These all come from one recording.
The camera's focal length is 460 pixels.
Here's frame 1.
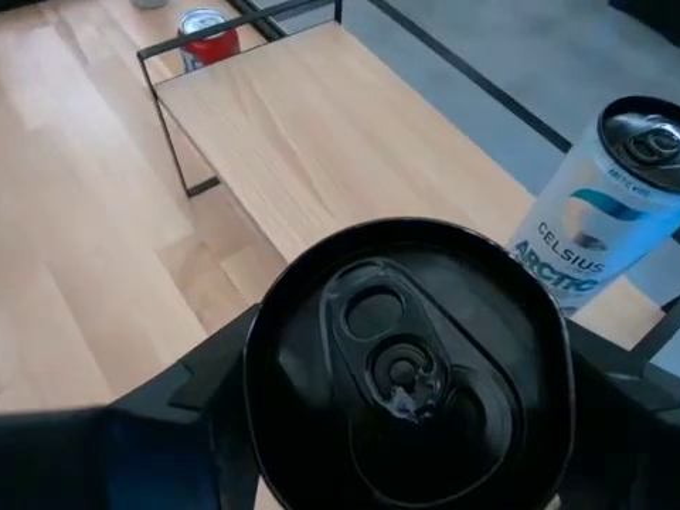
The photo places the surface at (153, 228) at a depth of 49.6cm.
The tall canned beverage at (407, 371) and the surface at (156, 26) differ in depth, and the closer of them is the tall canned beverage at (407, 371).
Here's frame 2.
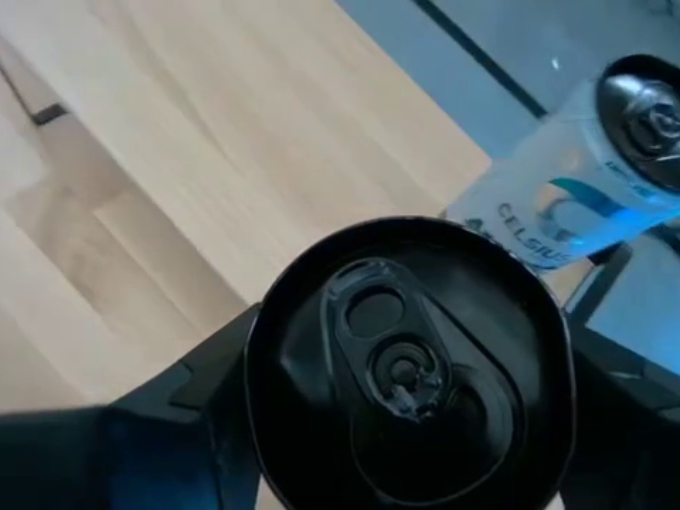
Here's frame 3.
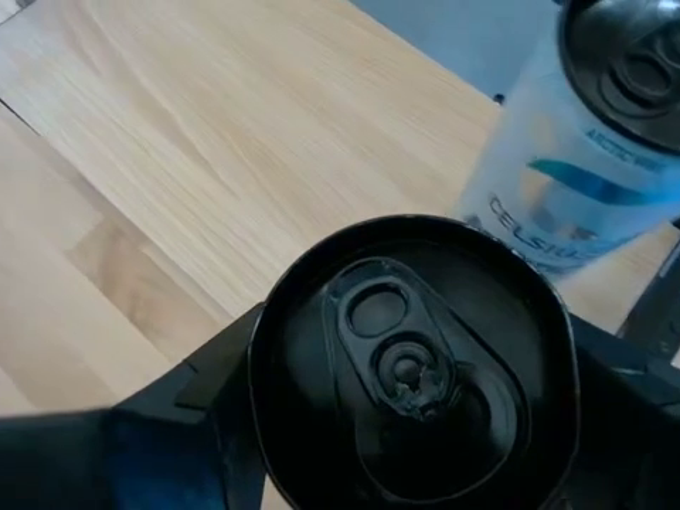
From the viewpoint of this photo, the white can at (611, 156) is 9.3cm away.
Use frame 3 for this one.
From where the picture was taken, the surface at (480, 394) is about 7.1cm away.
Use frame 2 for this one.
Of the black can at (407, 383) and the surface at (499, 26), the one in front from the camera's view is the black can at (407, 383).
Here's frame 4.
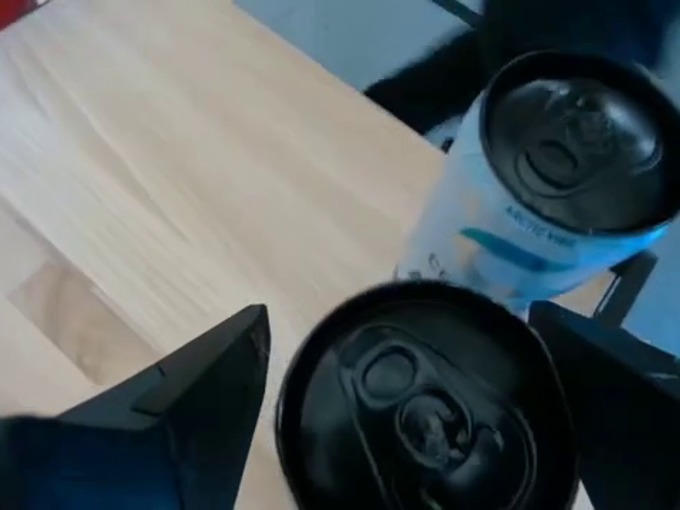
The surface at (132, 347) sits 37.8cm from the camera.
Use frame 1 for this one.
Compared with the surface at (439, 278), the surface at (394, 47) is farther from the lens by 195.4cm.
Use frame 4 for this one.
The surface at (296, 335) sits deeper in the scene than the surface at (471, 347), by 15.1cm.
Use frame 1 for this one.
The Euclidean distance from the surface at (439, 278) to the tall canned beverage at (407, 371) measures 1.8cm.
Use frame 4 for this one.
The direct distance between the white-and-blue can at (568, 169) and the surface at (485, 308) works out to 4.0cm.
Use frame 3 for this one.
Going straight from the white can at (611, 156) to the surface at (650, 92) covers 1.4cm.
